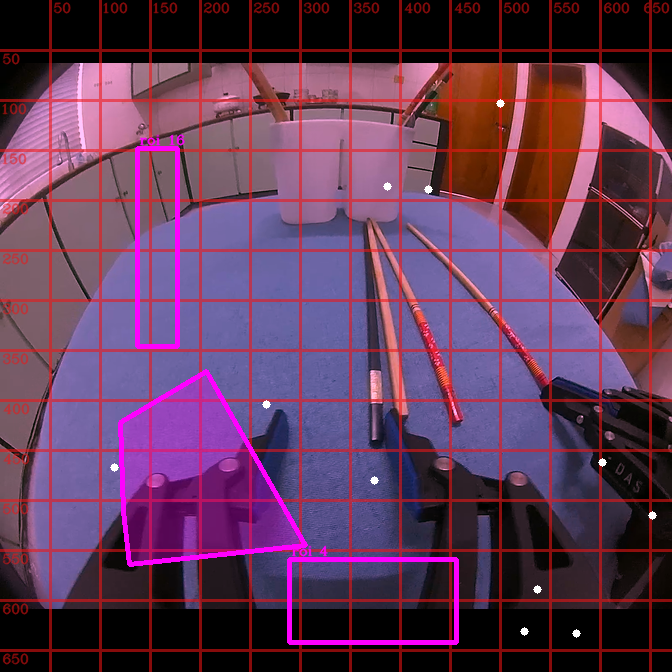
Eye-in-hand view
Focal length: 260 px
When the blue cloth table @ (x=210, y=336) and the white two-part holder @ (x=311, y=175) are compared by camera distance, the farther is the white two-part holder.
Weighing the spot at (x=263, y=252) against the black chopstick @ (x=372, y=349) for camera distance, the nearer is the black chopstick @ (x=372, y=349).
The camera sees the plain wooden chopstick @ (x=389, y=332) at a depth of 15.9 cm.
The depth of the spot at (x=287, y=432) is 12.0 cm.
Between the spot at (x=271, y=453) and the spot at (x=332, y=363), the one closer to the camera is the spot at (x=271, y=453).
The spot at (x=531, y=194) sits 163.0 cm from the camera.
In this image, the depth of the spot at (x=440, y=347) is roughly 15.9 cm.
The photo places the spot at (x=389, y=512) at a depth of 9.7 cm.
